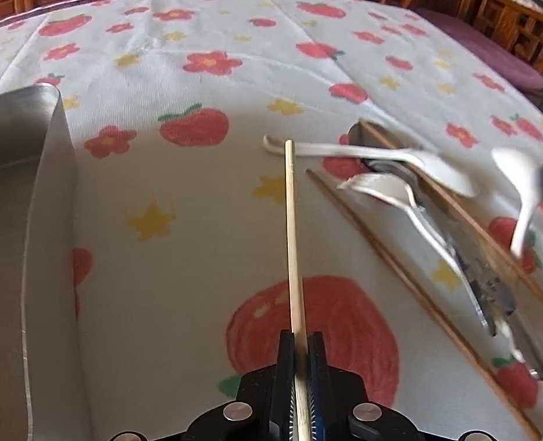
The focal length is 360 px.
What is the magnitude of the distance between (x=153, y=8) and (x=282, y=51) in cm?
23.3

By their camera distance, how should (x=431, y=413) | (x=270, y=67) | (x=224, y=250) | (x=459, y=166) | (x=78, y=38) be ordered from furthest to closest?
(x=78, y=38) > (x=270, y=67) > (x=459, y=166) > (x=224, y=250) > (x=431, y=413)

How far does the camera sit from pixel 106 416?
11.8 cm

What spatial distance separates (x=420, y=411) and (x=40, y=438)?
0.147m

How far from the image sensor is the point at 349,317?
16.1 cm

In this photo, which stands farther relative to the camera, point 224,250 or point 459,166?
point 459,166

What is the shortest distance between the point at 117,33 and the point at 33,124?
0.783 ft

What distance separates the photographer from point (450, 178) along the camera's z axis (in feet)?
0.693

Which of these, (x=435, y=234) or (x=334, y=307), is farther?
(x=435, y=234)

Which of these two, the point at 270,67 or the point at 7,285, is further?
the point at 270,67

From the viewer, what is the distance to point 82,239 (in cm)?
17.1

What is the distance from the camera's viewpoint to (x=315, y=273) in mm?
175

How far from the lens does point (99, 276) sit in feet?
0.521

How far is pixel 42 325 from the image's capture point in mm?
98

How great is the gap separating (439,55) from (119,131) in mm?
444

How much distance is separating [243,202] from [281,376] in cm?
12.2

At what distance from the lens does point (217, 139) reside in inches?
9.26

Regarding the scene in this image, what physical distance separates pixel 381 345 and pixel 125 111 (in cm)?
23.5

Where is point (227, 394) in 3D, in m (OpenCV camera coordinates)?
(-0.019, 0.070, 0.132)

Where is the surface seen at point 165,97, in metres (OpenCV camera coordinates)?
(-0.085, -0.098, 0.264)

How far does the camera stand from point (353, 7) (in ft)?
1.762

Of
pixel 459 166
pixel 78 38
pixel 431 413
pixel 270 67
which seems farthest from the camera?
pixel 78 38

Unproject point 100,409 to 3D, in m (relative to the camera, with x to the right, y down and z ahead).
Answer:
(-0.072, 0.075, 0.119)
